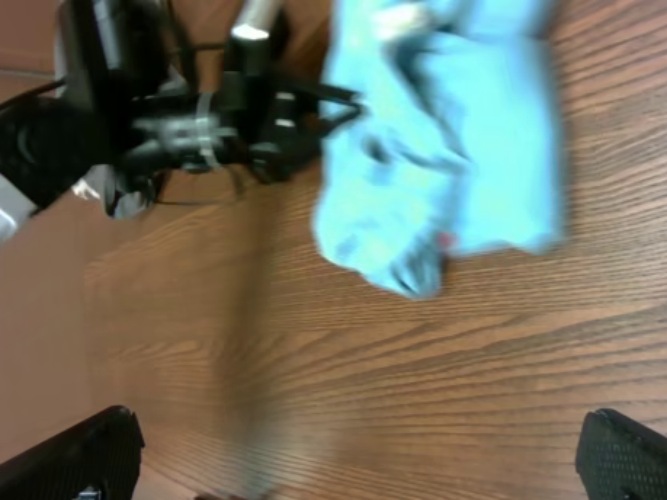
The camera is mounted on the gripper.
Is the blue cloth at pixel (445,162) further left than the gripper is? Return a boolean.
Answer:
False
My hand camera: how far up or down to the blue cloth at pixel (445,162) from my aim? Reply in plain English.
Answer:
The blue cloth at pixel (445,162) is 0.5 cm up.
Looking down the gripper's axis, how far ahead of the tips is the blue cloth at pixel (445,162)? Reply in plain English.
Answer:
Around 22.1 cm forward.
